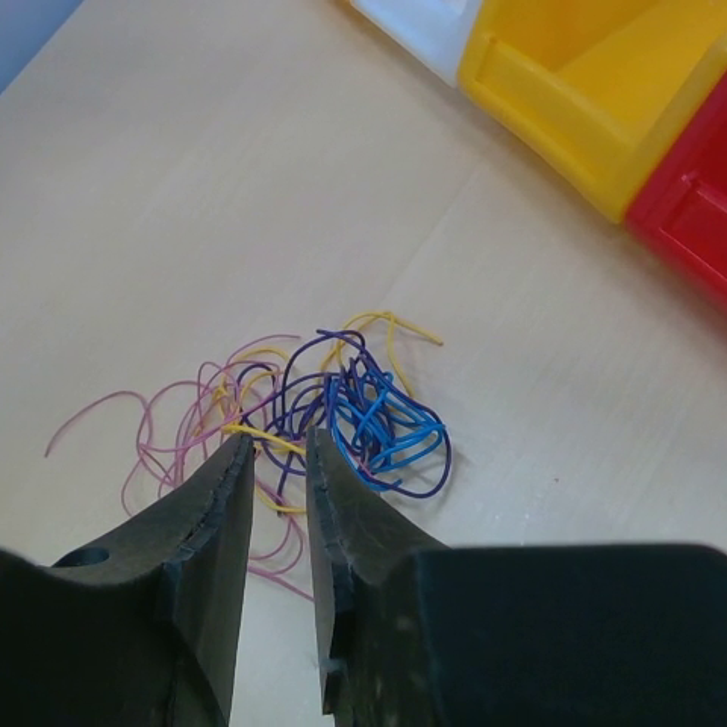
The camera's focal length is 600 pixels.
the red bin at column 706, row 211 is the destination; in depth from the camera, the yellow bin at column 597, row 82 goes closer
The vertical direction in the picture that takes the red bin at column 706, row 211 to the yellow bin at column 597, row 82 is up.
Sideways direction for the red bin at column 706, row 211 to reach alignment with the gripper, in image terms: left.
